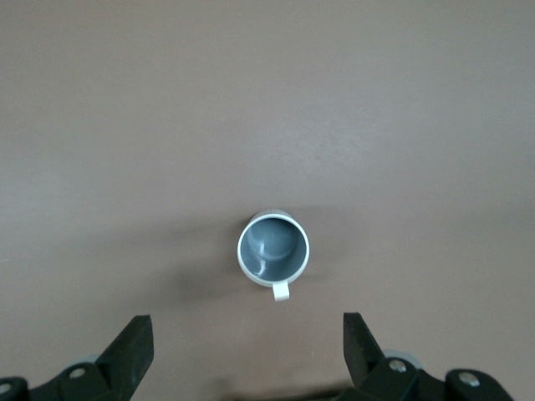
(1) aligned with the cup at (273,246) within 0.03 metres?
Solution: nope
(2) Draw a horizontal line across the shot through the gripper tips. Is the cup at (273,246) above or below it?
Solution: above
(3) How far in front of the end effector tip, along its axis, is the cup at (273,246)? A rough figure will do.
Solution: approx. 11 inches
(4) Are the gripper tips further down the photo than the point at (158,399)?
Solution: nope
